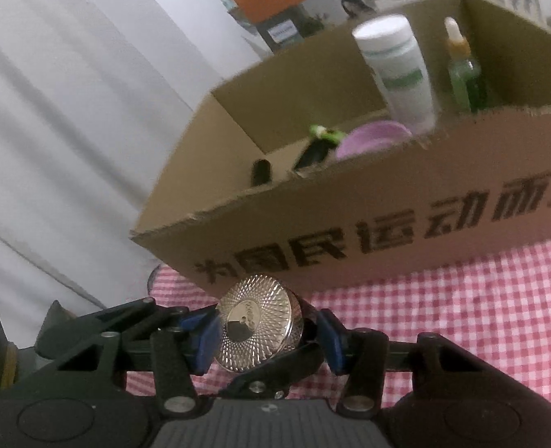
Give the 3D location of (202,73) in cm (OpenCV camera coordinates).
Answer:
(-32.8, -69.5, 125.9)

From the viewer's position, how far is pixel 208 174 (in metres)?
0.278

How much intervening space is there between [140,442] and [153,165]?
1312 mm

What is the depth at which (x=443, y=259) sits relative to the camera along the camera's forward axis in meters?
0.168

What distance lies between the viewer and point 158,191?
220 mm

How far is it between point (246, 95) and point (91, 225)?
36.68 inches

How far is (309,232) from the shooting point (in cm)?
16.2

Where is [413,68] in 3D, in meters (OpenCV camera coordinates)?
(0.113, -0.130, 0.211)

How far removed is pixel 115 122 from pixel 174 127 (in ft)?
0.976

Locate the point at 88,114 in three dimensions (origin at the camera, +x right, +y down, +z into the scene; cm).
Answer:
(-71.3, -43.6, 97.2)

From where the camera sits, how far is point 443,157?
111mm

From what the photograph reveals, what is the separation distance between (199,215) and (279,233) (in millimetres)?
45

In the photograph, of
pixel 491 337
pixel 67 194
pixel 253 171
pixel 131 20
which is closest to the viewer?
pixel 491 337

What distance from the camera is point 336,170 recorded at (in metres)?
0.126

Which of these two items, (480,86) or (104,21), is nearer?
(480,86)

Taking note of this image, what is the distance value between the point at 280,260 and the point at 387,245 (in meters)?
0.065

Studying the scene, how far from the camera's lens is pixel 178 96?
1.347 metres

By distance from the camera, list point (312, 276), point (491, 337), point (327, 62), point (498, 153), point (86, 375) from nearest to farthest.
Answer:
point (86, 375), point (498, 153), point (491, 337), point (312, 276), point (327, 62)

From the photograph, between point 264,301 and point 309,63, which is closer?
point 264,301

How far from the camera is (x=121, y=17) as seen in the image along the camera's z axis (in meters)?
1.026

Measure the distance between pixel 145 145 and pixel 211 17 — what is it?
2.493 feet

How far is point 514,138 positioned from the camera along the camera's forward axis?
3.74 inches

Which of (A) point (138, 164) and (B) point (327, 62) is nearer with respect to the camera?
(B) point (327, 62)
